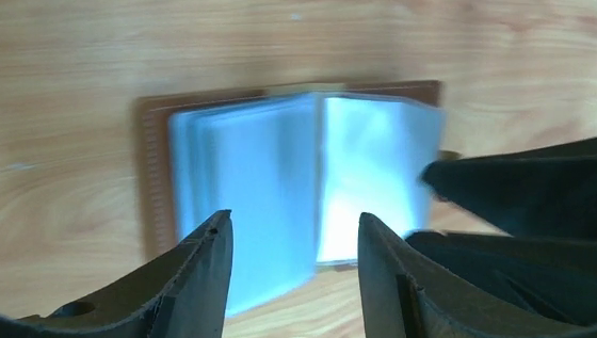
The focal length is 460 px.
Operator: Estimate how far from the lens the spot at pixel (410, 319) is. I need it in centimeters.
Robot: 8.2cm
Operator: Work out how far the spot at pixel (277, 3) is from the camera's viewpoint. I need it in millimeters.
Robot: 201mm
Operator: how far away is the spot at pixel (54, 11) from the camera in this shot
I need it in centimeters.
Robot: 15.1cm
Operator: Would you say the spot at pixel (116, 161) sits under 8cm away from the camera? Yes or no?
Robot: no
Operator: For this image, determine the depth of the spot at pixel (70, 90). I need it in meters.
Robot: 0.160m
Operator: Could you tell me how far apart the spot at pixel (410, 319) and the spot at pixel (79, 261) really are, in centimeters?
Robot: 14.2cm
